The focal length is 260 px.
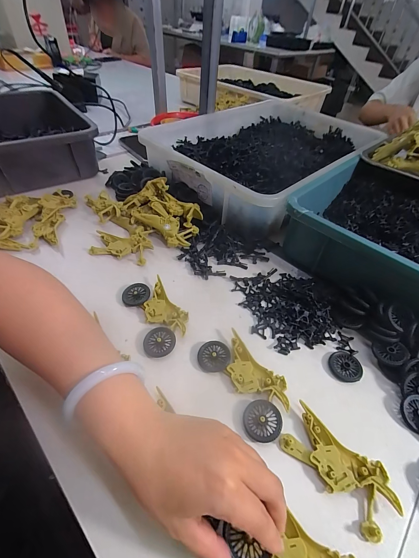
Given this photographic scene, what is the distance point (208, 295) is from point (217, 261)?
0.237 feet

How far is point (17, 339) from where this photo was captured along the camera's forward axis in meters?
0.214

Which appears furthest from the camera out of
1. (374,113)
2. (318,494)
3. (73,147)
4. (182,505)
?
(374,113)

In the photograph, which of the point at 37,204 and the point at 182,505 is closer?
the point at 182,505

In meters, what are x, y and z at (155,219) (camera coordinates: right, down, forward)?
(-0.092, -0.102, 0.450)

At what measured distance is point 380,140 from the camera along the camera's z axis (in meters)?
0.599

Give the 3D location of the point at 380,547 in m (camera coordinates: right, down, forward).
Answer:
(0.138, 0.218, 0.214)

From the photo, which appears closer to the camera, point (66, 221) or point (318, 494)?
point (318, 494)

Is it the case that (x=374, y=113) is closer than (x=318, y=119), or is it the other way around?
(x=318, y=119)

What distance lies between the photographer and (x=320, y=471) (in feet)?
0.788

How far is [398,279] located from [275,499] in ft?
0.903

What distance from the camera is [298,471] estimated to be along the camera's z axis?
248 mm

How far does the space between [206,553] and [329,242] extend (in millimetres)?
345

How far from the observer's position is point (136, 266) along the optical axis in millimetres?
417

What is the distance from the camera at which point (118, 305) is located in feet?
1.183

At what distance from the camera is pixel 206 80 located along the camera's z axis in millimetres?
594

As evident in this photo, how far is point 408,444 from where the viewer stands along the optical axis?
267 millimetres

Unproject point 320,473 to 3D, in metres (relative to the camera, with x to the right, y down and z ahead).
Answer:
(0.100, 0.176, 0.239)

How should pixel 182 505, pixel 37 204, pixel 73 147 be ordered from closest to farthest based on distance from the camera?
pixel 182 505 → pixel 37 204 → pixel 73 147

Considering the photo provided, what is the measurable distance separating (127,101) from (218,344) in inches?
42.36

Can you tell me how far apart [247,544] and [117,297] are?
290 millimetres

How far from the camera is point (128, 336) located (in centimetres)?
33.3

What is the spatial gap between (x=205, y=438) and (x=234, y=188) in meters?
0.350
